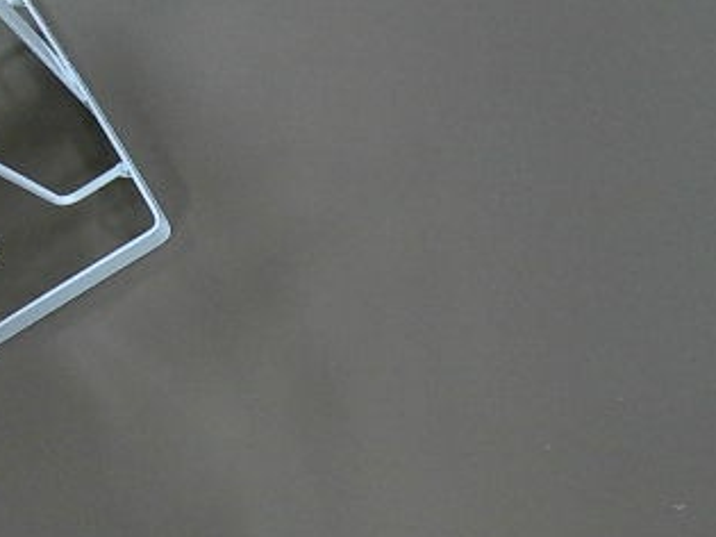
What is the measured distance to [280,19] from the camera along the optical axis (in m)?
0.408

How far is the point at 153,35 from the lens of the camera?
0.412 meters

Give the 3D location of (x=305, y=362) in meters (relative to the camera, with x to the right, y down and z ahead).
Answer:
(-0.019, 0.034, 0.379)

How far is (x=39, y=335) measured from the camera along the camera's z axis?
0.392 meters

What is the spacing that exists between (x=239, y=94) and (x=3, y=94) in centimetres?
8.9

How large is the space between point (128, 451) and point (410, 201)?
0.136m

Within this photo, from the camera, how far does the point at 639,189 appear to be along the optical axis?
38.1 cm

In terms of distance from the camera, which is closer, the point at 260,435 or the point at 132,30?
the point at 260,435

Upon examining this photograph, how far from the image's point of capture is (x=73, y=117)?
0.406 meters

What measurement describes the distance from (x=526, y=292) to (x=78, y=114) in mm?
179

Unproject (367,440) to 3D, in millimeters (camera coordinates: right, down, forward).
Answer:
(3, 61, 371)

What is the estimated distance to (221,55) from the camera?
0.407 meters

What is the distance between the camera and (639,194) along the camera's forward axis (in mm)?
380

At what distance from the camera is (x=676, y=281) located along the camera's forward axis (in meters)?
0.372

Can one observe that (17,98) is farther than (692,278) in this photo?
Yes

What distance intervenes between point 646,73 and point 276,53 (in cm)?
13.7

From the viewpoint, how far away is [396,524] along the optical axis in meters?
0.364

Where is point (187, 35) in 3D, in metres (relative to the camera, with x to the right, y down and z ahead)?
(-0.064, -0.087, 0.411)

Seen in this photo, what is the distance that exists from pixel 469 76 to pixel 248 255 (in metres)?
0.105

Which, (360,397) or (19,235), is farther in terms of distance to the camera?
(19,235)

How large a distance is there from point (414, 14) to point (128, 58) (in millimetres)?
109
